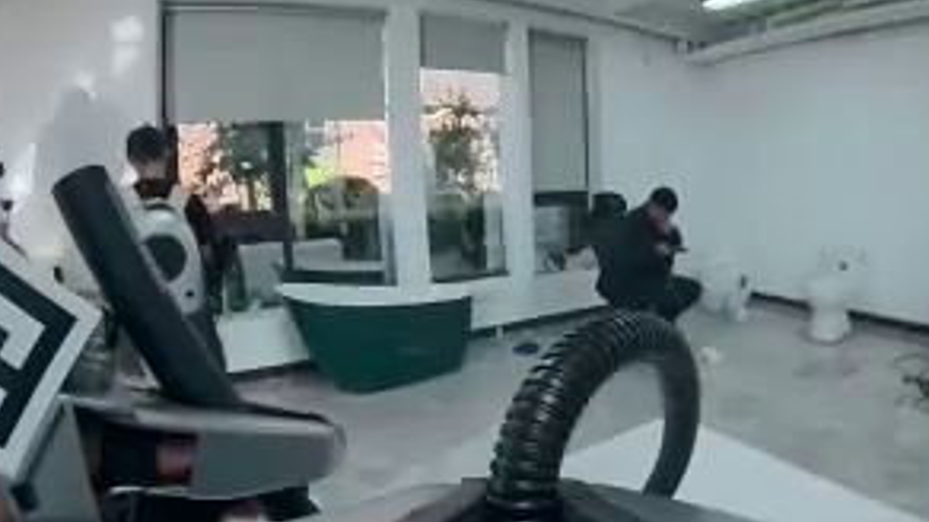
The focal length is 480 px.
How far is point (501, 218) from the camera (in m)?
4.077
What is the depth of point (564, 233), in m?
4.512
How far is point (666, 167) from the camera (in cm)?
466.5
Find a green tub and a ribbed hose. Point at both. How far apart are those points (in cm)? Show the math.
Green tub: pixel (373, 338), depth ≈ 279.7 cm
Ribbed hose: pixel (523, 501), depth ≈ 10.6 cm
Offset in the image plane ≈ 100.5 cm
Depth offset = 279.7 − 10.6 = 269.1 cm
Total distance = √(offset in the image plane² + depth offset²) = √(100.5² + 269.1²) = 287.3 cm
